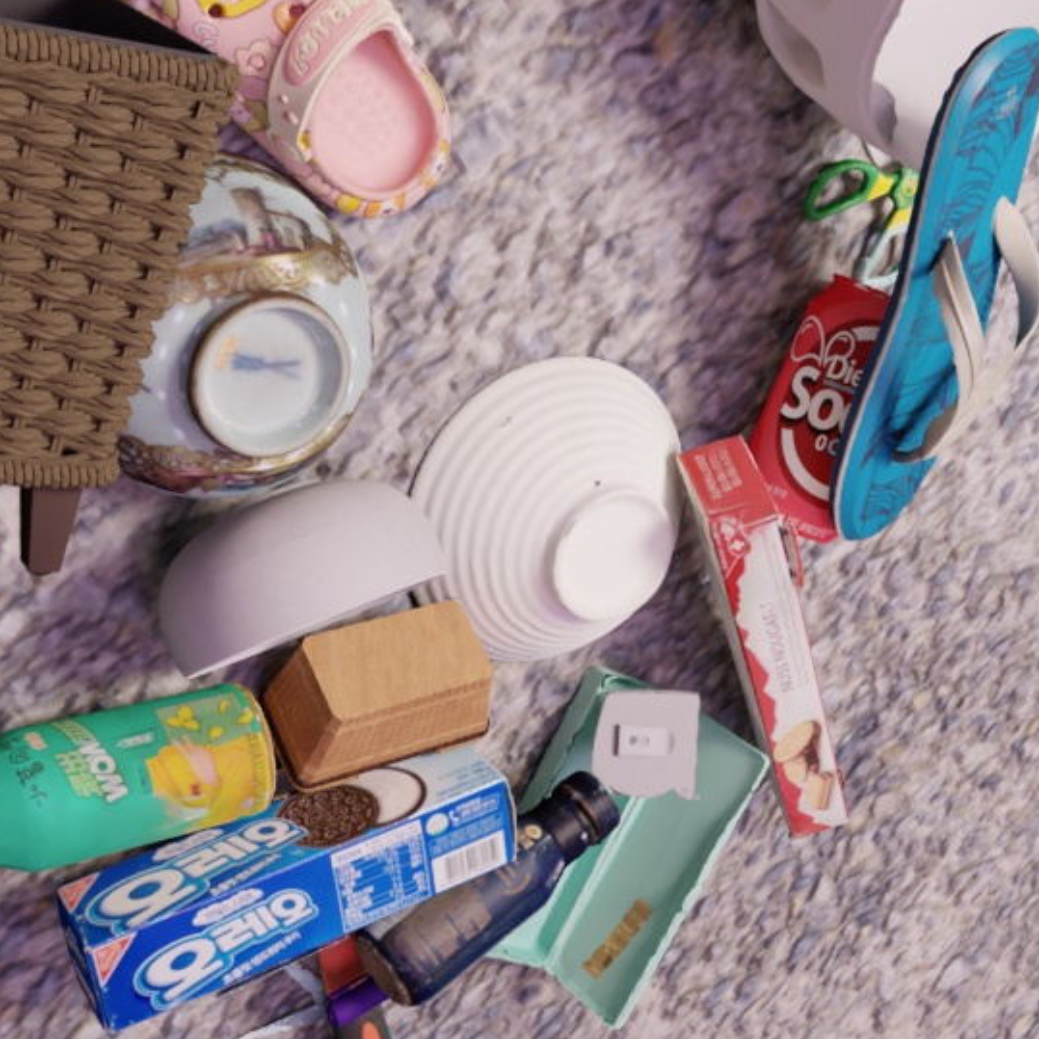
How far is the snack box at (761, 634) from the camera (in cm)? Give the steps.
Endpoints: (718, 440), (827, 830)
Actual size: about 23.1 cm
Apparent size = sqrt((827 - 718)^2 + (830 - 440)^2) = 405 px
Focal length: about 1770 px
Depth = focal length * actual size / apparent size = 1770 * 23.1 / 405 = 101.0 cm
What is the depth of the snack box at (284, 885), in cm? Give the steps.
Endpoints: (75, 967), (513, 799)
Actual size: about 23.6 cm
Apparent size = sqrt((513 - 75)^2 + (967 - 799)^2) = 469 px
Depth = focal length * actual size / apparent size = 1770 * 23.6 / 469 = 89.1 cm
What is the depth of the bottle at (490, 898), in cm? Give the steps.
Endpoints: (374, 982), (616, 802)
Actual size: about 16.4 cm
Apparent size = sqrt((616 - 374)^2 + (982 - 802)^2) = 302 px
Depth = focal length * actual size / apparent size = 1770 * 16.4 / 302 = 96.1 cm
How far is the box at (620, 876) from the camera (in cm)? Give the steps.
Endpoints: (702, 714), (556, 981)
Actual size: about 17.7 cm
Apparent size = sqrt((702 - 556)^2 + (981 - 714)^2) = 304 px
Depth = focal length * actual size / apparent size = 1770 * 17.7 / 304 = 103.1 cm
